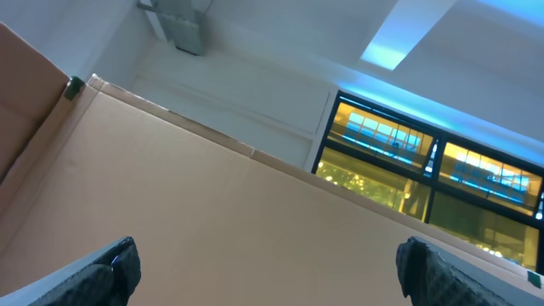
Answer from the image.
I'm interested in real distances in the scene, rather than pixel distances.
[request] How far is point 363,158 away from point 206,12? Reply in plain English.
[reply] Just about 2.07m.
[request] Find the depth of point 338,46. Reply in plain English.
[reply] It's roughly 2.51m from the lens.
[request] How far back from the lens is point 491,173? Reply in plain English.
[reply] 2.80m, roughly.
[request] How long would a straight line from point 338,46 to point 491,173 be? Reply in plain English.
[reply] About 2.05m, straight-line.
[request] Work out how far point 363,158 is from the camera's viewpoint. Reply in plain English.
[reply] 2.76m, roughly.
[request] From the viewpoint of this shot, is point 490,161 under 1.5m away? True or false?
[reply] False
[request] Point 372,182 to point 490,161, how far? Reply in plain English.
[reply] My estimate is 1.26m.
